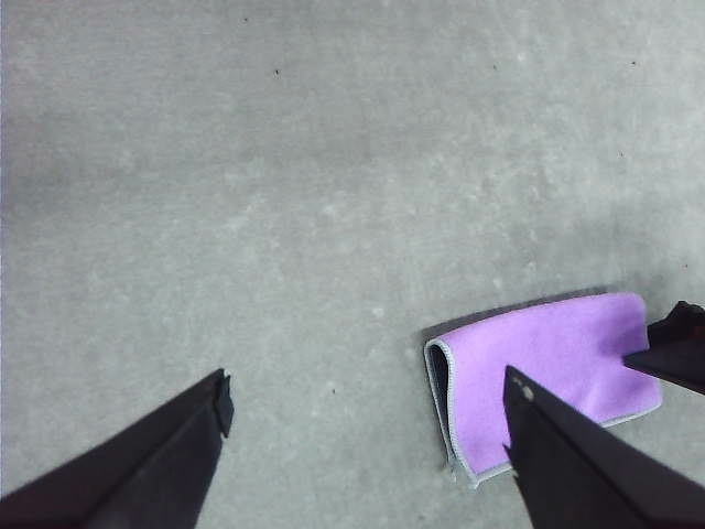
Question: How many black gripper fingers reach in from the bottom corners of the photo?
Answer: Two

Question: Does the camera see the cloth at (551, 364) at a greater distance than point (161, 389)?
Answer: Yes.

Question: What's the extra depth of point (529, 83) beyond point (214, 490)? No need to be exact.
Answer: 191 millimeters.

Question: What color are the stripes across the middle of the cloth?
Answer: It has no stripes; it's plain purple

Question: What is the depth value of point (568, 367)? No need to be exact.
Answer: 456 millimeters.

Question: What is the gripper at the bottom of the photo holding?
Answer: Nothing, its jaws are open

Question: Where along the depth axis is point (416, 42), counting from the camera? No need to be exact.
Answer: 455 millimeters.

